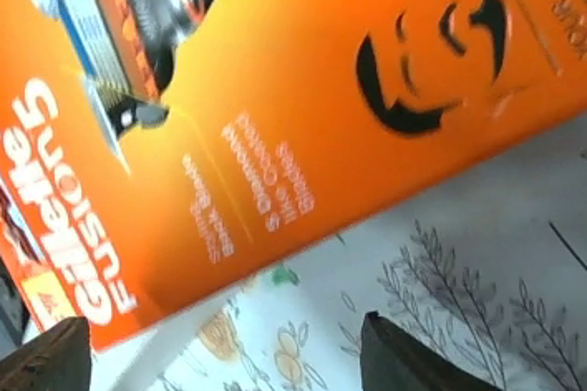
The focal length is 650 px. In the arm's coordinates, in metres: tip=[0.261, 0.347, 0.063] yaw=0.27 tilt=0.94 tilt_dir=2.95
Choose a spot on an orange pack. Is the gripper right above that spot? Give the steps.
Orange pack: pixel (236, 45)
Where the gripper would land: (361, 265)
Gap right in the image ~ 0.000 m
Gap up in the image ~ 0.063 m
Image right, in the arm's axes = (cos(yaw), sin(yaw)) = (cos(0.27), sin(0.27)) = (0.964, 0.267)
Image up, in the arm's axes = (-sin(yaw), cos(yaw)) = (-0.267, 0.964)
Move = gap right * image right + gap up * image up = 0.000 * (0.964, 0.267) + 0.063 * (-0.267, 0.964) = (-0.017, 0.061) m
New position = tip + move = (0.261, 0.347) + (-0.017, 0.061) = (0.244, 0.408) m
Length of the move = sqrt((-0.017)**2 + 0.061**2) = 0.063 m
Lined up (within 0.02 m)? 0.063 >= 0.02, so no
